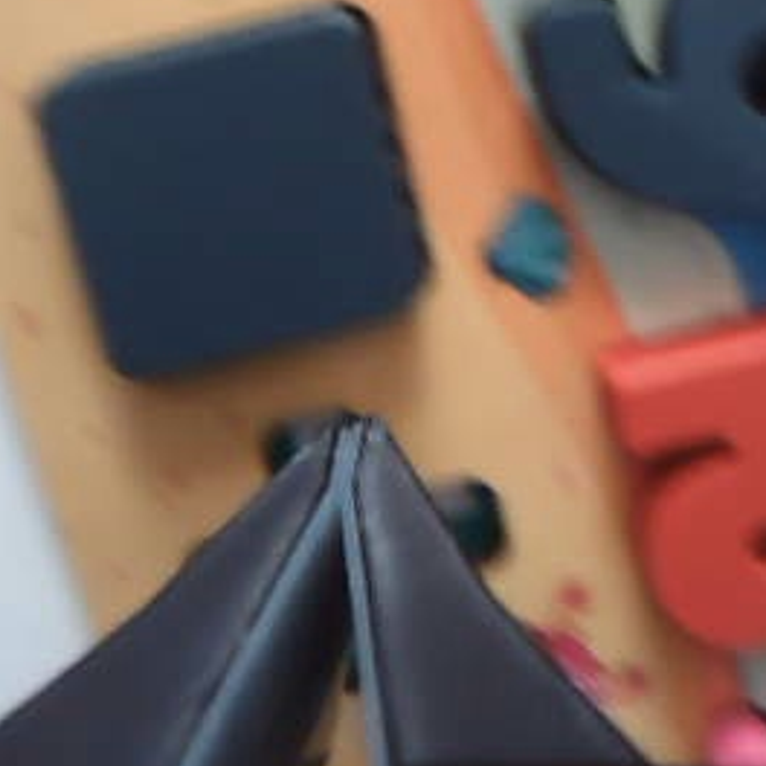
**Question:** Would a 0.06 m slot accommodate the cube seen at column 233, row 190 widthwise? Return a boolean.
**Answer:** True

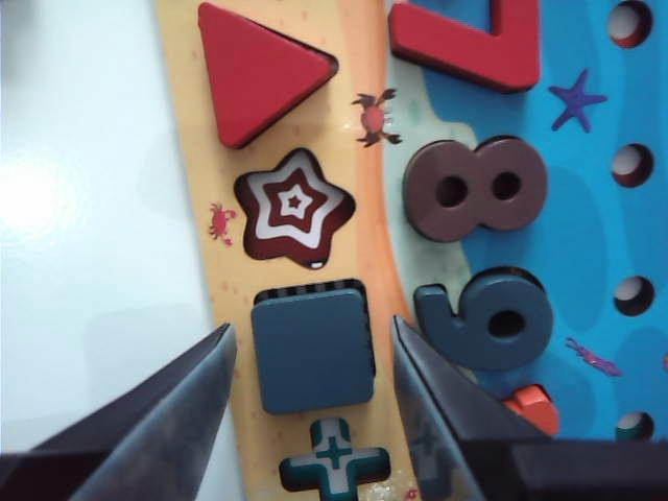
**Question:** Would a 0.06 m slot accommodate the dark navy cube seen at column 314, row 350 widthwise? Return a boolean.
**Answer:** True

